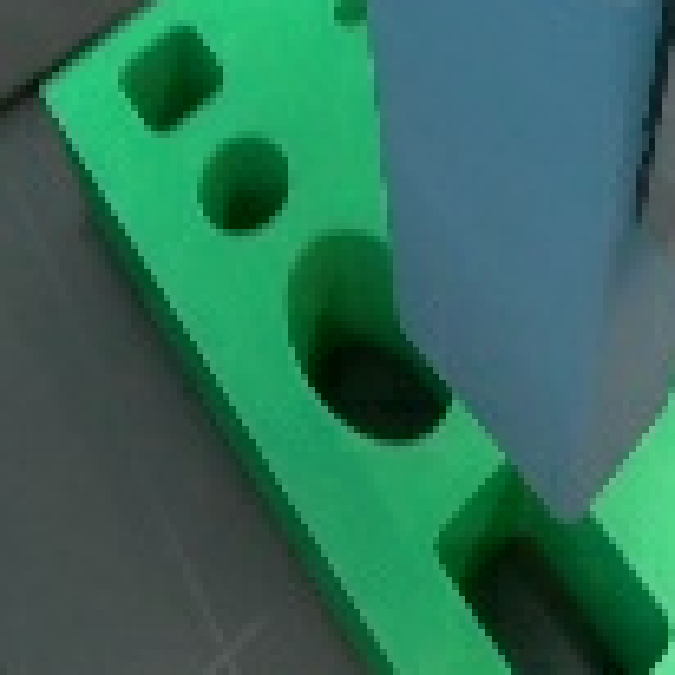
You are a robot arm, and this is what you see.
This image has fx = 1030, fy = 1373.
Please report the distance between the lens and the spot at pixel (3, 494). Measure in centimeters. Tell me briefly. Somewhere near 33.0 centimeters.
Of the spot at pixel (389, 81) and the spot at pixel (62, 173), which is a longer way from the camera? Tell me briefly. The more distant is the spot at pixel (62, 173).
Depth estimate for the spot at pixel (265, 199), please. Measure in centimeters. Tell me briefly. Roughly 32.7 centimeters.
